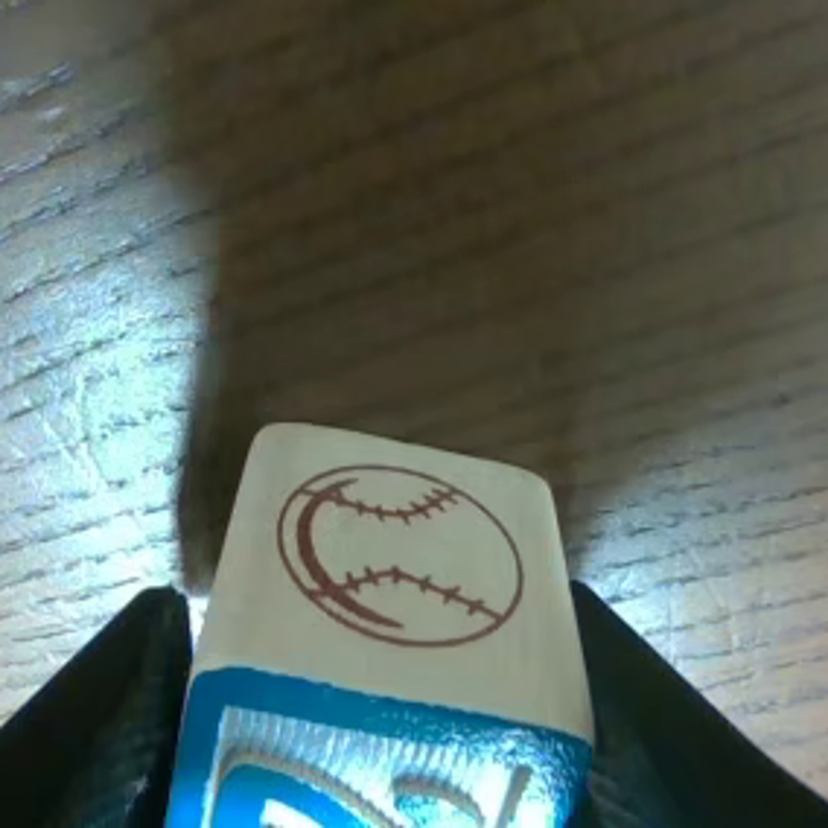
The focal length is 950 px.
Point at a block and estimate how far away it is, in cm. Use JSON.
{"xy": [389, 707], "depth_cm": 6.8}
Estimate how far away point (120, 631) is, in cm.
8.1
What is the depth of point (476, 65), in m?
0.075
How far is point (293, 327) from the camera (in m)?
0.087
